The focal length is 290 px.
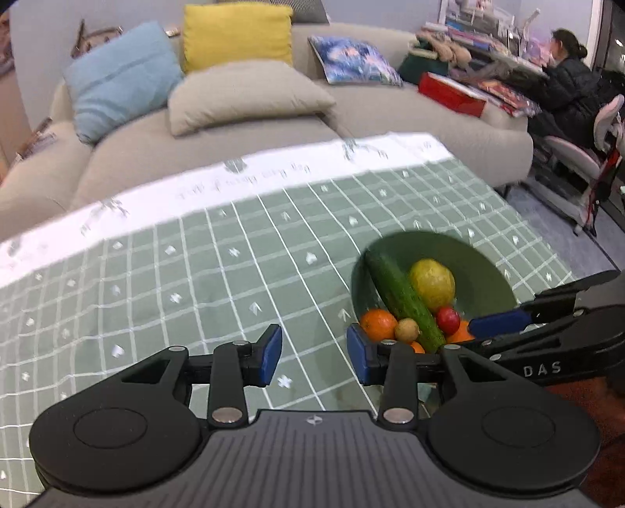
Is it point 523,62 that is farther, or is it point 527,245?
point 523,62

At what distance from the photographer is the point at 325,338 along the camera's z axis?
326mm

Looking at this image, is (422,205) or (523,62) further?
(523,62)

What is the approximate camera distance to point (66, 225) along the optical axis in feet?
1.46

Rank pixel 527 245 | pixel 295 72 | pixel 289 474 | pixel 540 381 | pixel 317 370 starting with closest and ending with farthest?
1. pixel 289 474
2. pixel 540 381
3. pixel 317 370
4. pixel 527 245
5. pixel 295 72

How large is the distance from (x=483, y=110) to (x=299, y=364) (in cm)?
126.5

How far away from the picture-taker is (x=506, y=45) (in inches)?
46.39

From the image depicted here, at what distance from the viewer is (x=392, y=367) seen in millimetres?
83

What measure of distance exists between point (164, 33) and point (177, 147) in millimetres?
675

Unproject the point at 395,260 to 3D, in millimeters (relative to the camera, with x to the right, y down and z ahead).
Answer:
(97, 2, 335)

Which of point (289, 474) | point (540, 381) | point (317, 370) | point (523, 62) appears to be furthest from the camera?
point (523, 62)

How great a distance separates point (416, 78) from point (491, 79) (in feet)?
1.49

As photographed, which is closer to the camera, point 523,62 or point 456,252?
point 456,252

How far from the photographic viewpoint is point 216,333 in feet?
1.05

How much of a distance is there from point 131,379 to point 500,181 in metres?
1.35

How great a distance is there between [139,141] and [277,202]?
0.52m

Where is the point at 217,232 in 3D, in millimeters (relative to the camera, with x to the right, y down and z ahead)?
(-148, -41, 435)

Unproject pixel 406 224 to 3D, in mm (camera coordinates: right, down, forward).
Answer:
(154, -58, 464)

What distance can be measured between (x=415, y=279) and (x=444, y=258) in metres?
0.06

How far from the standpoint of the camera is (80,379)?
0.827ft

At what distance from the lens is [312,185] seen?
1.742 feet

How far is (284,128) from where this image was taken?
0.69 meters

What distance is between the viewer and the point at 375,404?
27.3 centimetres
